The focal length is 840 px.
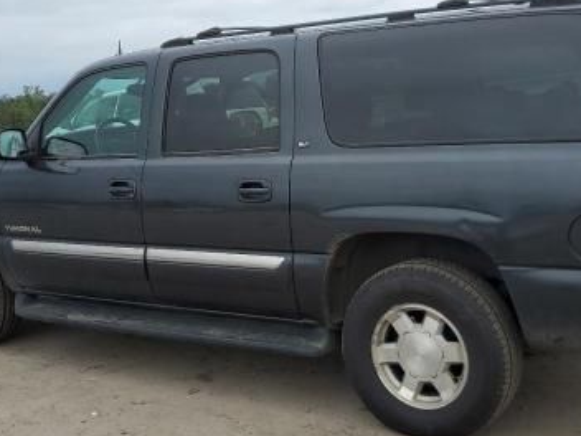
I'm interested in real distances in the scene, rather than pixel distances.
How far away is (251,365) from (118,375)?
78cm

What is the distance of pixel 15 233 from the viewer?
5234 millimetres

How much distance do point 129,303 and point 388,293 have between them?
70.3 inches

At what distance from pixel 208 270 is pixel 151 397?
82 cm

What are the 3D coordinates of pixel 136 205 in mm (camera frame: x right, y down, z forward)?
(-833, -66, 4582)

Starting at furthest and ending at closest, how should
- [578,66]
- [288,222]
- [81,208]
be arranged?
[81,208], [288,222], [578,66]

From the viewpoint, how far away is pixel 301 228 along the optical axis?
3.97m

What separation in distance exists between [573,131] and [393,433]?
63.1 inches

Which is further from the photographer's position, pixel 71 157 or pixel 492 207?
pixel 71 157

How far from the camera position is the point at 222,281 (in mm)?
4308

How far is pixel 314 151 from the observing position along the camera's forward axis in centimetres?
397

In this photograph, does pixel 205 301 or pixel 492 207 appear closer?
pixel 492 207

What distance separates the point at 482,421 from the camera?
11.7 ft

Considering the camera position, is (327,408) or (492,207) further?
(327,408)

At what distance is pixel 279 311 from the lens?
4.19 metres

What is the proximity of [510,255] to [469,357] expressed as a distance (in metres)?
0.48

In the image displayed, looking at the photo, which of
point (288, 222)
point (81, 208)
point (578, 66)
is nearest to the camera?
point (578, 66)

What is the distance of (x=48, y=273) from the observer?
5.11m

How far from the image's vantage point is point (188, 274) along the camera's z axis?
4.43 metres

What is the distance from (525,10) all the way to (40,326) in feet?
13.6

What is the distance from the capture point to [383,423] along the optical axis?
12.7 feet

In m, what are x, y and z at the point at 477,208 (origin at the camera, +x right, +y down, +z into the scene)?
(0.78, -0.04, 3.46)

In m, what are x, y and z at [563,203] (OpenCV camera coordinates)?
(1.08, -0.06, 3.25)
